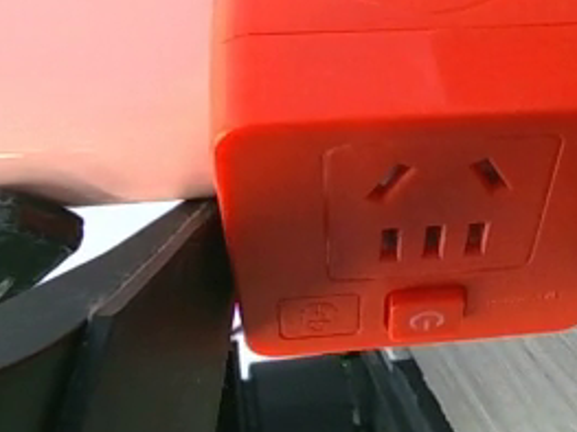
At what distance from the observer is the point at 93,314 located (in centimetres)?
9.7

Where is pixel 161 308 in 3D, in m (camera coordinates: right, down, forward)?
(-0.015, 0.011, 0.112)

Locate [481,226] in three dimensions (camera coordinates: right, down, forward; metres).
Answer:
(0.028, 0.002, 0.121)

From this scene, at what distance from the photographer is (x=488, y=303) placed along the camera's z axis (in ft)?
0.450

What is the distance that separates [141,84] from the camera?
0.408ft

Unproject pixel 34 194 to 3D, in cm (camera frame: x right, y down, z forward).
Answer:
(-3.6, -0.4, 13.2)

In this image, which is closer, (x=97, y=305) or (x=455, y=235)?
(x=97, y=305)

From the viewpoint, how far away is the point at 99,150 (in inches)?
4.93

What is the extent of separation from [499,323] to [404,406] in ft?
0.956

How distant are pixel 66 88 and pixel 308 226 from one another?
0.039 m

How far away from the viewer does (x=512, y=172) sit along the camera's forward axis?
111 millimetres

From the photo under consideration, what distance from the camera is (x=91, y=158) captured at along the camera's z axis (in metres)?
0.126

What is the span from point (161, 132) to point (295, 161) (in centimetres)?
2.5

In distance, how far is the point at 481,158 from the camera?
108mm

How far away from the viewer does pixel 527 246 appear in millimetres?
125

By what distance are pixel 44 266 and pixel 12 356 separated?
0.057 meters

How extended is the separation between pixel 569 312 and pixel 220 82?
72 millimetres

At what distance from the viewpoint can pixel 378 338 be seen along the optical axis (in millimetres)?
145

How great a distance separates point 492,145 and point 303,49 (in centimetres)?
2.7
